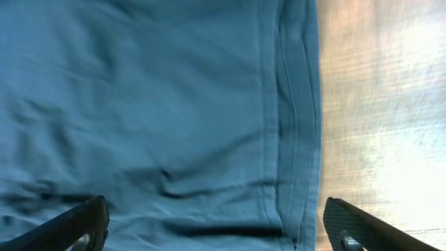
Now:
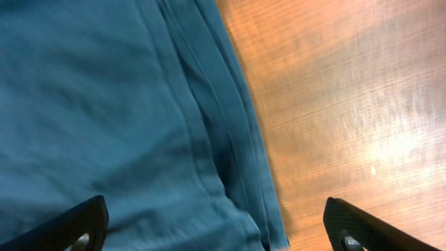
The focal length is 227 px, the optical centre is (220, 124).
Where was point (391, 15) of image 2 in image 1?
out of view
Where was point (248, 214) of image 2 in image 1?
hidden
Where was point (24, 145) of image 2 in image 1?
[159, 105]
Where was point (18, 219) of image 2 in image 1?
[131, 168]
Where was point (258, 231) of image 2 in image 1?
hidden
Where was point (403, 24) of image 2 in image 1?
out of view
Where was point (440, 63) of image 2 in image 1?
out of view
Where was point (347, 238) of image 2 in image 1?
on the gripper
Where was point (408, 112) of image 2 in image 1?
out of view
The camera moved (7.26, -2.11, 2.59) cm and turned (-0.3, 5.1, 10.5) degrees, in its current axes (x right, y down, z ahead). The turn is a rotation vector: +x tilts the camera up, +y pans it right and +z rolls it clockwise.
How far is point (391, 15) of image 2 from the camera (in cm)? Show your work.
Match in image 1: out of view, so can't triangulate
Depth: about 12.7 cm
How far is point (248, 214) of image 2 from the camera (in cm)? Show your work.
Match in image 1: hidden, so can't triangulate
Depth: about 17.9 cm
